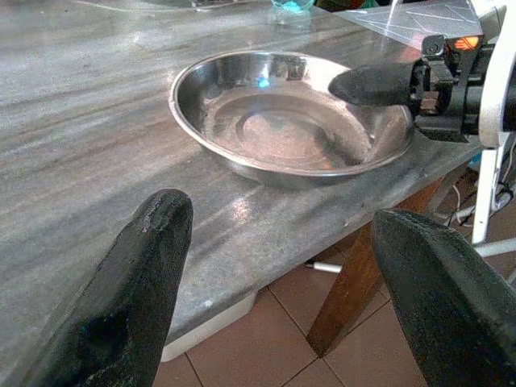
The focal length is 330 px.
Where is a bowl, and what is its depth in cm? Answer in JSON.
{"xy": [262, 109], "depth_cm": 26.3}
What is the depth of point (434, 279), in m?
0.07
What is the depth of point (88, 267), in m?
0.15
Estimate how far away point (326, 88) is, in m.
0.28
